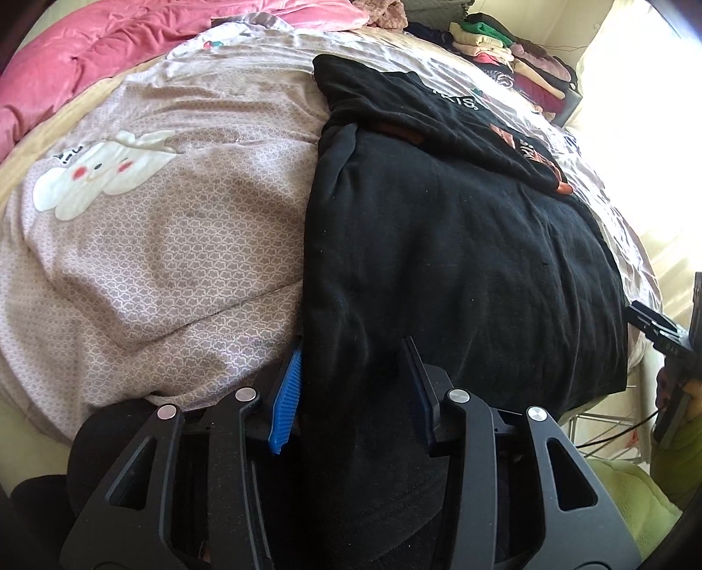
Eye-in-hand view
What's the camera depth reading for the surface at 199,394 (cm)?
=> About 8.8 cm.
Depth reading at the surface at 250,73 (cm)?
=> About 23.3 cm.
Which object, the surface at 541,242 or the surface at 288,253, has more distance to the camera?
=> The surface at 541,242.
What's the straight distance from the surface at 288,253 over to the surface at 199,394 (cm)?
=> About 7.5 cm.
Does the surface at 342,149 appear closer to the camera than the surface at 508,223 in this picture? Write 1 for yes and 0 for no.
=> 1
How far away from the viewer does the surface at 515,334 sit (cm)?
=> About 14.5 cm.
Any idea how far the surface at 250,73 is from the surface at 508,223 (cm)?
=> About 31.7 cm.
